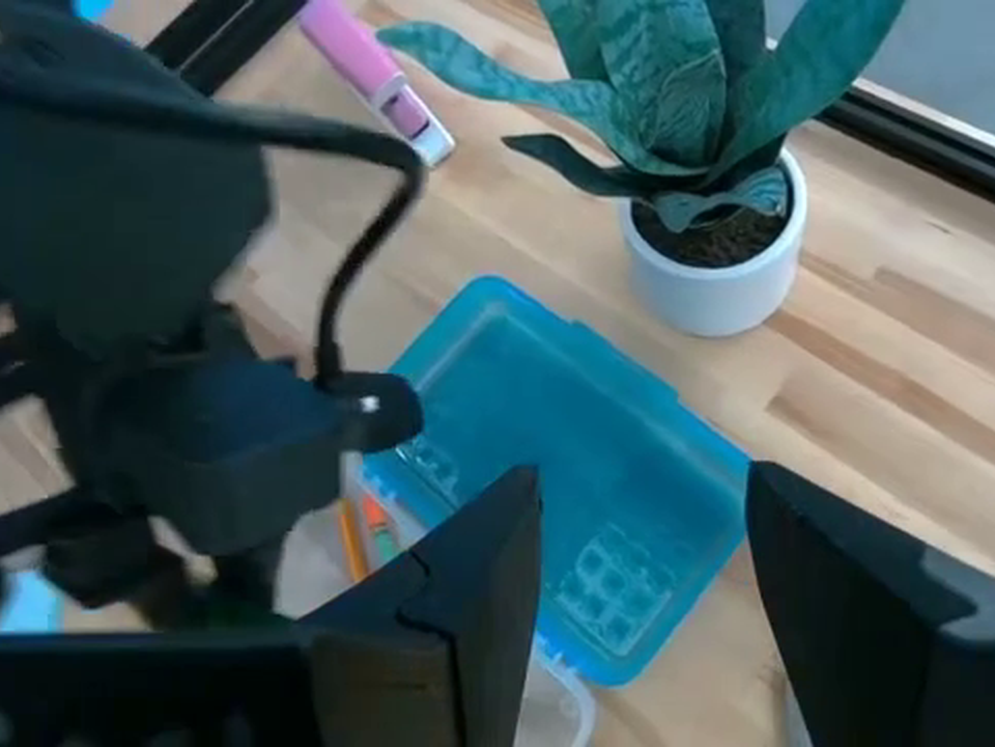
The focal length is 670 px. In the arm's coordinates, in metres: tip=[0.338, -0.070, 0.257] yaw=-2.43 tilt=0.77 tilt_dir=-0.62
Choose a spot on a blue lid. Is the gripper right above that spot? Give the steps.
Blue lid: pixel (579, 517)
Where the gripper would land: (725, 599)
Offset right in the picture ≈ -0.078 m
Offset up in the picture ≈ 0.045 m
Picture right, in the arm's axes = (cos(yaw), sin(yaw)) = (cos(-2.43), sin(-2.43)) = (-0.757, -0.653)
Picture up, in the arm's axes = (-sin(yaw), cos(yaw)) = (0.653, -0.757)
Move = offset right × picture right + offset up × picture up = -0.078 × (-0.757, -0.653) + 0.045 × (0.653, -0.757) = (0.088, 0.017) m
Target = tip + move = (0.338, -0.070) + (0.088, 0.017) = (0.426, -0.053) m
Length of the move = √(0.088² + 0.017²) = 0.090 m
Lined up (within 0.02 m)? 0.090 ≥ 0.02, so no
